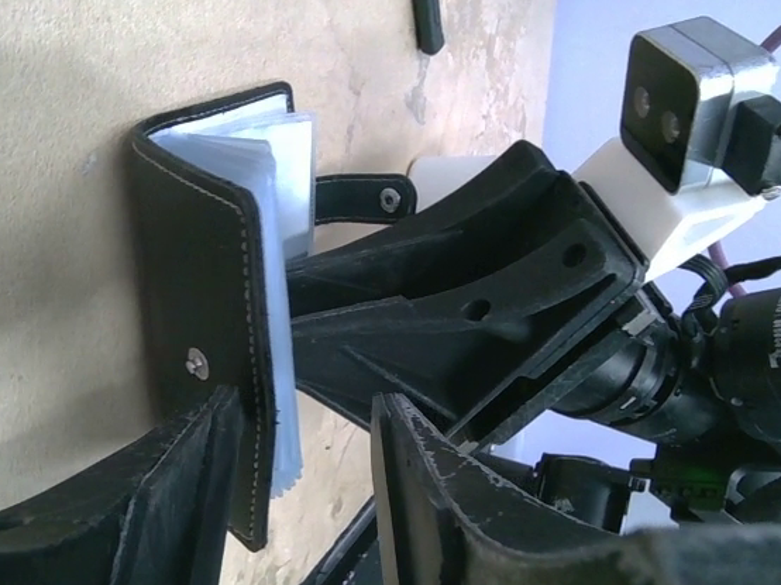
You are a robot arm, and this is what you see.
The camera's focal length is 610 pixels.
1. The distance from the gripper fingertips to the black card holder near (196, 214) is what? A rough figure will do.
6 cm
